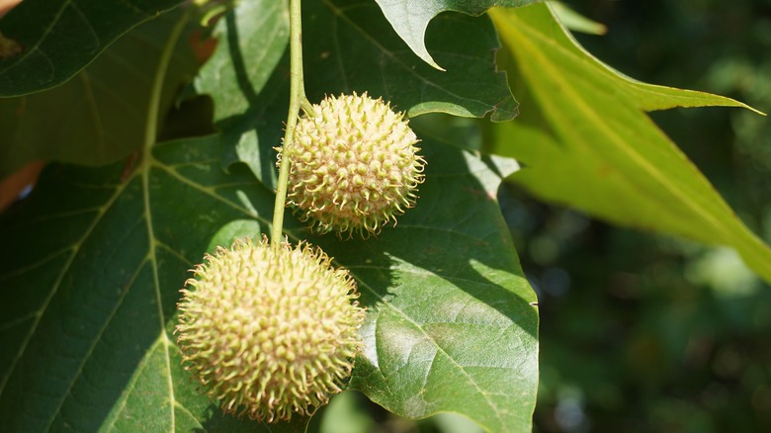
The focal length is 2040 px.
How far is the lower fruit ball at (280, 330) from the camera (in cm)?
32.3
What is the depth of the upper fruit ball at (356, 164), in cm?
33.2
